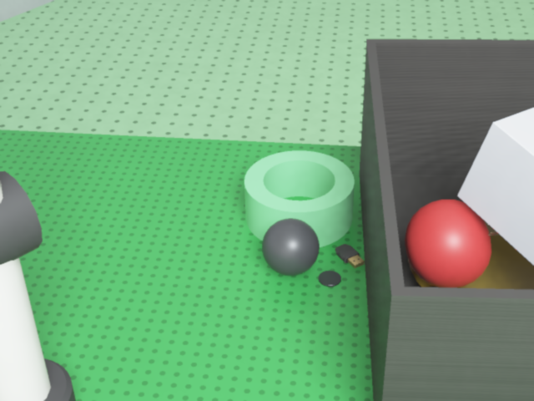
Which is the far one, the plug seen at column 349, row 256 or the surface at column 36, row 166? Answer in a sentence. Comparing how far the plug seen at column 349, row 256 and the surface at column 36, row 166 are from the camera, the farther is the surface at column 36, row 166.
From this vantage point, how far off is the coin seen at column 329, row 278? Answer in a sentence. Measured from the camera, the coin seen at column 329, row 278 is 32.3 in away.
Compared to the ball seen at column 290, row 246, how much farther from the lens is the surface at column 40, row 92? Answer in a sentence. Relative to the camera, the surface at column 40, row 92 is deeper than the ball seen at column 290, row 246 by 78.7 in.
